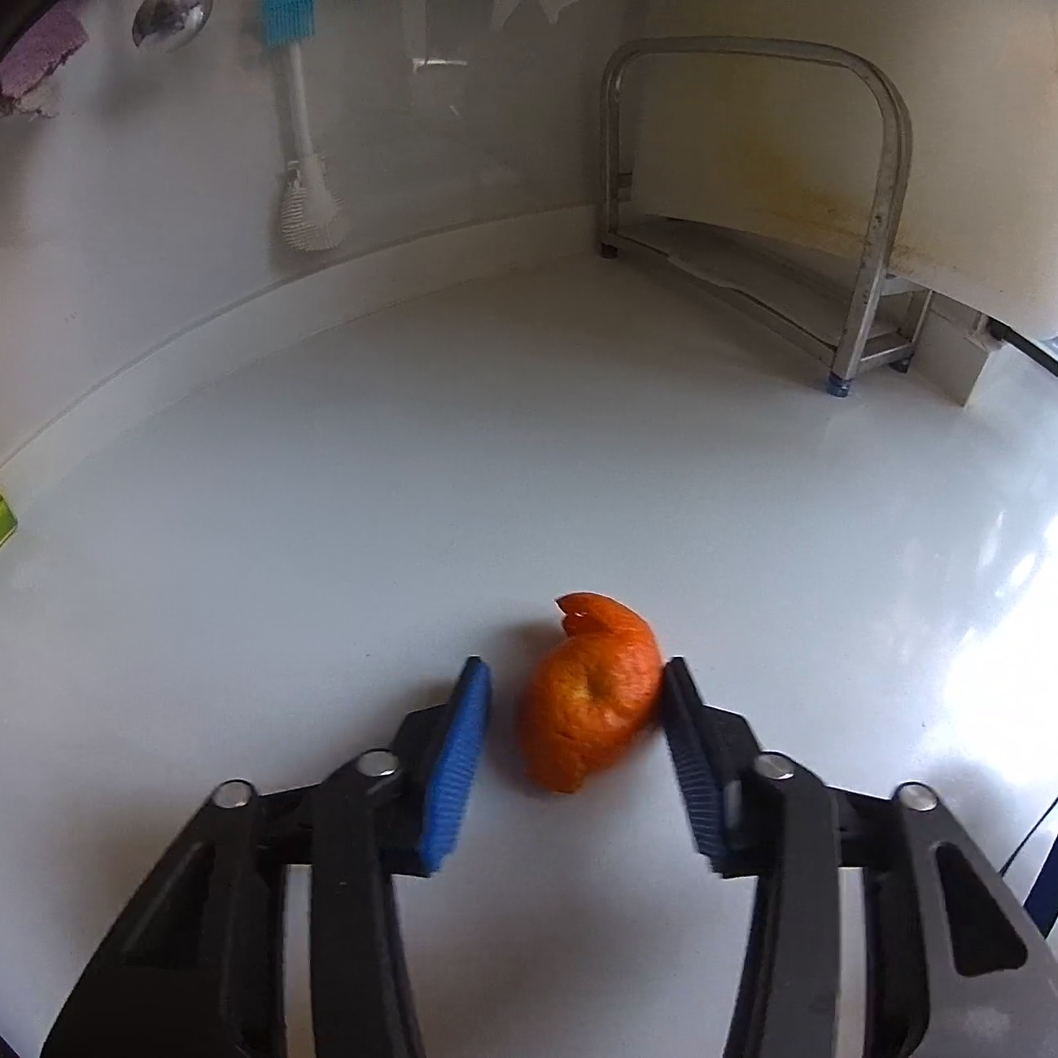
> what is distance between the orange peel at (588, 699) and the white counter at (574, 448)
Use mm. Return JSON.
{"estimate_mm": 108}
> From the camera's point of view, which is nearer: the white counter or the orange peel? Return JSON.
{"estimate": "orange peel"}
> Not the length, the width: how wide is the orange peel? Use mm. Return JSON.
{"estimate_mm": 30}
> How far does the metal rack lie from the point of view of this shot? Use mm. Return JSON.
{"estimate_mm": 135}
